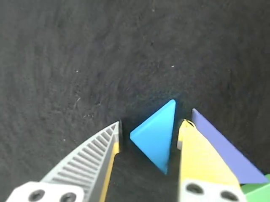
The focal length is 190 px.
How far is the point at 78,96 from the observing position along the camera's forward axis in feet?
0.349

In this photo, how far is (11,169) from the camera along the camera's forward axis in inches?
4.70

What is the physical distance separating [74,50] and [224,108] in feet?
0.285

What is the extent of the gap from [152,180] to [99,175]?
0.046 meters

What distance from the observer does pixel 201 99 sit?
0.346ft

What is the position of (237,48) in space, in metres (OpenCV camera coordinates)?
(0.055, -0.026, 0.099)

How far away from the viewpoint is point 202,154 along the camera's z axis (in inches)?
3.75

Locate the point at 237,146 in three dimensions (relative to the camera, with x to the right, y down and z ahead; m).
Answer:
(0.063, 0.028, 0.113)

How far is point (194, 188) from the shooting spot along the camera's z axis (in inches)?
2.93

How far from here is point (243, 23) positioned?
0.096 meters

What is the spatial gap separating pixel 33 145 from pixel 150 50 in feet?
0.286

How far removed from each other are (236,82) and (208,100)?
0.056ft

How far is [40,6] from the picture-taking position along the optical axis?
95mm

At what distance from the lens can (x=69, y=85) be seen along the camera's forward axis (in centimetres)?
10.5

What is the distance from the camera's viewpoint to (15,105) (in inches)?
4.27

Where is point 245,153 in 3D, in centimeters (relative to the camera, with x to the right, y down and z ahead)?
(6.8, 3.3, 11.4)

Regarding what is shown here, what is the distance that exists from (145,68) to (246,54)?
0.174 feet
